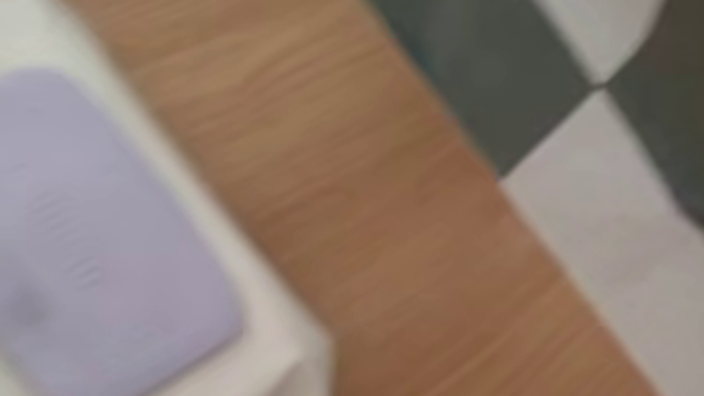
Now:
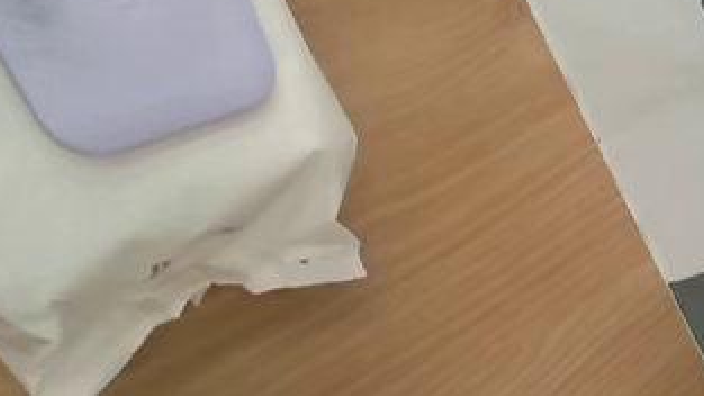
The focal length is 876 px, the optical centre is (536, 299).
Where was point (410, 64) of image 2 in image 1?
[412, 272]
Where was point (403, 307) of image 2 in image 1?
out of view
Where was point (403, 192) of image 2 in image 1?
[423, 388]
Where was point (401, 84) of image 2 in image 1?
[406, 292]
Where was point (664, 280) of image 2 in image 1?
out of view
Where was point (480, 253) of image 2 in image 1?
out of view
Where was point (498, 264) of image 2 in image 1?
out of view
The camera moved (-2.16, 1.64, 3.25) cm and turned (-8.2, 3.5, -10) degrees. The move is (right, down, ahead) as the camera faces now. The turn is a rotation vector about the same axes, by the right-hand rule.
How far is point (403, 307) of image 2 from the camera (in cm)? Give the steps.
In image 1: out of view, so can't triangulate
Depth by eye ≈ 34.7 cm
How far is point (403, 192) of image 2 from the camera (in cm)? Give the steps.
In image 1: (423, 388)
Lens distortion: small
Corrected for the turn = (423, 388) rotated by (8.2, -3.5, 10) degrees = (366, 237)
Disparity in y = 237 - 192 = 45 px
Pixels from centre = 237 - 299 = -62 px
Depth = (focal length * move down - pixels from centre * move ahead) / disparity = (876 * 1.64 - (-62) * 3.25) / 45 = (1436.64 - (-201.5)) / 45 = 1638.14 / 45 = 36.4 cm
